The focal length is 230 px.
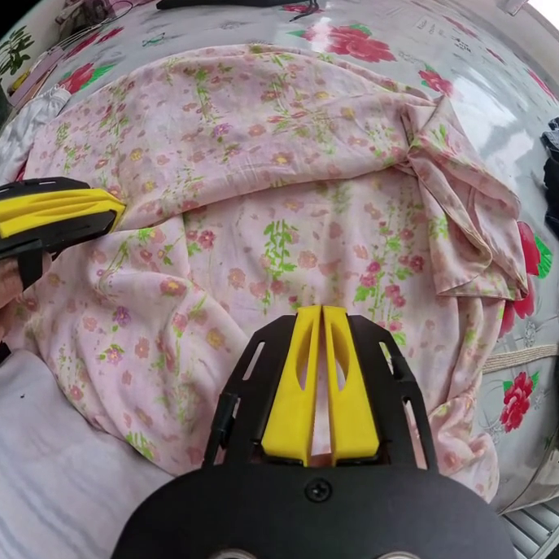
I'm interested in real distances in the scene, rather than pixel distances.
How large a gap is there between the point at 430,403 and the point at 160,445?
221 mm

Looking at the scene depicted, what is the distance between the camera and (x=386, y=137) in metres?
0.177

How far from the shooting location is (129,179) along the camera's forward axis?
183mm

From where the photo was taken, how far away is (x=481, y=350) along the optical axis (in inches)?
5.90

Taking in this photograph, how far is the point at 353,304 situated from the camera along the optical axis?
17.0 cm

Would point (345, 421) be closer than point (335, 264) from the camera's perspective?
Yes

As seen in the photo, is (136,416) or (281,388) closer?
(281,388)

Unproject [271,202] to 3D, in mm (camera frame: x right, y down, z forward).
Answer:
(-7, -63, 183)

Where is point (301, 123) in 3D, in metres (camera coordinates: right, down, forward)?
(0.015, -0.137, 0.177)

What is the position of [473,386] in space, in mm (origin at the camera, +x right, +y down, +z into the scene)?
(173, 91, 141)

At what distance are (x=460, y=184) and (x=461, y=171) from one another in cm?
1.9

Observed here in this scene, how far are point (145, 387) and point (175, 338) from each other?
0.045 m

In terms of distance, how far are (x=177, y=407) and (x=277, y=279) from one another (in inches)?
4.43

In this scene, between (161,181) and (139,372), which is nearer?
(139,372)

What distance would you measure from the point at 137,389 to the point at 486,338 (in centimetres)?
29.5

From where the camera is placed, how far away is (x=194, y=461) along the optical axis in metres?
0.119

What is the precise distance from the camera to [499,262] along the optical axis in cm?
15.5

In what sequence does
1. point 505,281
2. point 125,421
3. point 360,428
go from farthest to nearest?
point 505,281 → point 125,421 → point 360,428

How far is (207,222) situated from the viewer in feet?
0.596

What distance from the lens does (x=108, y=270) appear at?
158 mm

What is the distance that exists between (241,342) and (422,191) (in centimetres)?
19.1

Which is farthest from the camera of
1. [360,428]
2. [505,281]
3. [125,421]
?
[505,281]

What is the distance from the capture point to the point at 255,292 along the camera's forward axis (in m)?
0.173
